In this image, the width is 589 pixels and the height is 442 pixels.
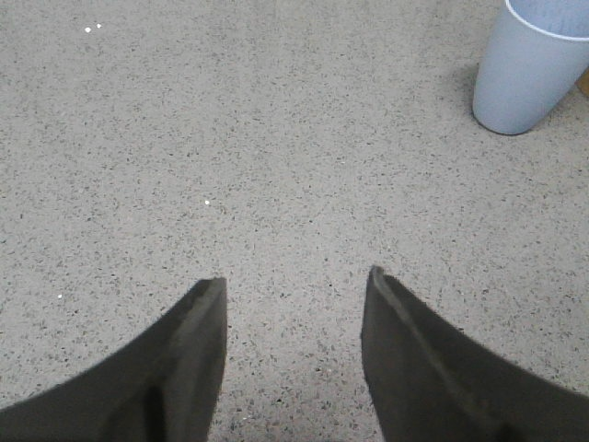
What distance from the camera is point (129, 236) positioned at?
32.3cm

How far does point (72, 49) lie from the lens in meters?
0.440

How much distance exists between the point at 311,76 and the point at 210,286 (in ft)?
1.150

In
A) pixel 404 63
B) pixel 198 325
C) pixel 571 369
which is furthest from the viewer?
pixel 404 63

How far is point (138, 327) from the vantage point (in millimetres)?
286

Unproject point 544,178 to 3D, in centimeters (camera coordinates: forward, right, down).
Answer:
(36.6, 20.0, -1.8)

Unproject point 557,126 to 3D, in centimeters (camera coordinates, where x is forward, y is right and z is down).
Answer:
(40.0, 23.0, -6.5)

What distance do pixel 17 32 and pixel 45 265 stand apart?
27.7 centimetres

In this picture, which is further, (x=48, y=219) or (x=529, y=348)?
(x=48, y=219)

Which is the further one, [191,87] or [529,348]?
[191,87]

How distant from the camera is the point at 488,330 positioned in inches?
11.49

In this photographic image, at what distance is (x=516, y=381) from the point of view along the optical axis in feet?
0.225

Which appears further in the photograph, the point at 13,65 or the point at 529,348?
the point at 13,65

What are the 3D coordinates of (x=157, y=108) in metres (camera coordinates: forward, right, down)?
(0.398, -0.121, -0.081)

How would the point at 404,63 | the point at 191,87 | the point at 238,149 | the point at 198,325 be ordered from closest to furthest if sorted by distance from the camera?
the point at 198,325
the point at 238,149
the point at 191,87
the point at 404,63

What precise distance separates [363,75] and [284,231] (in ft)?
0.624

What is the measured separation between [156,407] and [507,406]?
51 millimetres

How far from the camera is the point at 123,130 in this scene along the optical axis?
38.1 centimetres

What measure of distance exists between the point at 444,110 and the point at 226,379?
0.957 feet

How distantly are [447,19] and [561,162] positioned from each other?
0.674 ft

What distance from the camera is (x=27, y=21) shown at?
0.464m

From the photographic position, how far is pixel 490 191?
35.6cm

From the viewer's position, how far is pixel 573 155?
38.1 centimetres
